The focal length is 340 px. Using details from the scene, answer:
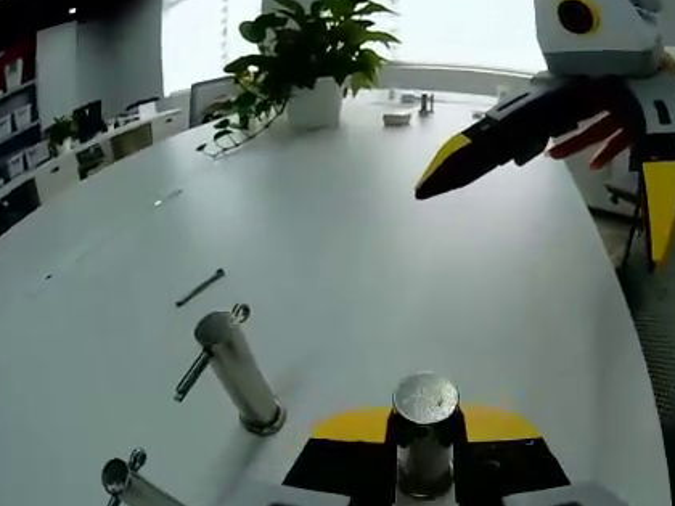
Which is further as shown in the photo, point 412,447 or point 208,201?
point 208,201

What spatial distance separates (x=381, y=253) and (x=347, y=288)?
0.175 ft

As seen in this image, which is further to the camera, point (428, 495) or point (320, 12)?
point (320, 12)

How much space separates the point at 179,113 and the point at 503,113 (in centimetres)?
337.1

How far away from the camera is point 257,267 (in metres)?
0.288

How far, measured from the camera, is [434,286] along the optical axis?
24.1 cm

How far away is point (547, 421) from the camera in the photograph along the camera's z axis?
0.434 ft

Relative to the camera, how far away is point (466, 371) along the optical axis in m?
0.172

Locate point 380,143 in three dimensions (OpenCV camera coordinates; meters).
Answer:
(0.075, -0.209, 0.624)

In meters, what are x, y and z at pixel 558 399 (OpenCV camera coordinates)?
(0.114, 0.080, 0.141)

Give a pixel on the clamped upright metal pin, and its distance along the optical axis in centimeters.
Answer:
[426, 432], 8.9 centimeters

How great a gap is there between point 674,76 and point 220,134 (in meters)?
0.697

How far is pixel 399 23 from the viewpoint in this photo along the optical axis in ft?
6.637

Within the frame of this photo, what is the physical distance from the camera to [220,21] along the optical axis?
107.62 inches

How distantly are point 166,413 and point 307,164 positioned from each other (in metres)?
0.442

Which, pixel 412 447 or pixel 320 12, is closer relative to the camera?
pixel 412 447

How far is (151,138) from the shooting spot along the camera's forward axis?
8.719 ft

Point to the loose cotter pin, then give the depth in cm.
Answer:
[198, 289], 26.5 cm

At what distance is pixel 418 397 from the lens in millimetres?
96
